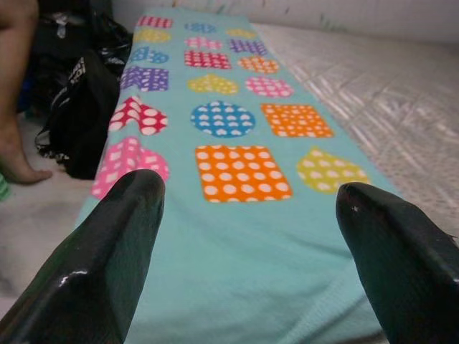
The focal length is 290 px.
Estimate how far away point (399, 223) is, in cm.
7.0
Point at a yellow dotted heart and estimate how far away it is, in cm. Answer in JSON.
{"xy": [211, 82], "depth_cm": 73.8}
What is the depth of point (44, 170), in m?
0.963
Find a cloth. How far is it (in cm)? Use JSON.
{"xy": [252, 266], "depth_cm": 33.8}
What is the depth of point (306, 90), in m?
0.791
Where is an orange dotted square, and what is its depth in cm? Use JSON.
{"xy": [242, 173], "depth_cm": 47.4}
